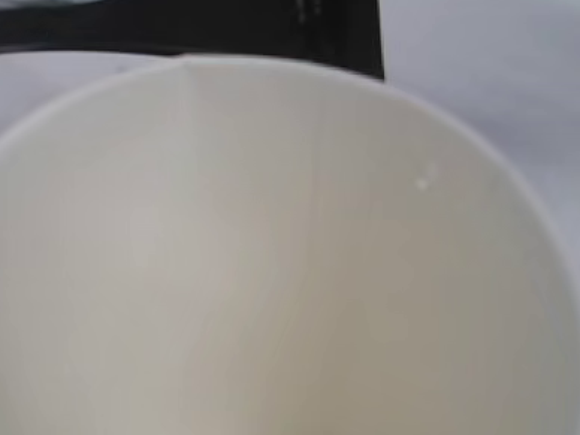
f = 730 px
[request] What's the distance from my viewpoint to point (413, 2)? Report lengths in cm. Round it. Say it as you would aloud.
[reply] forty-four centimetres
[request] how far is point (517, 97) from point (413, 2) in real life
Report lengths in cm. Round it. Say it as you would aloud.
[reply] eleven centimetres
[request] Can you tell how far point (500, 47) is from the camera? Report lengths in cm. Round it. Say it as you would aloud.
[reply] forty centimetres
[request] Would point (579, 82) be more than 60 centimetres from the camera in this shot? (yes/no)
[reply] no
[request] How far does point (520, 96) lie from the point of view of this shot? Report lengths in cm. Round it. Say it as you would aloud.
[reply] thirty-six centimetres
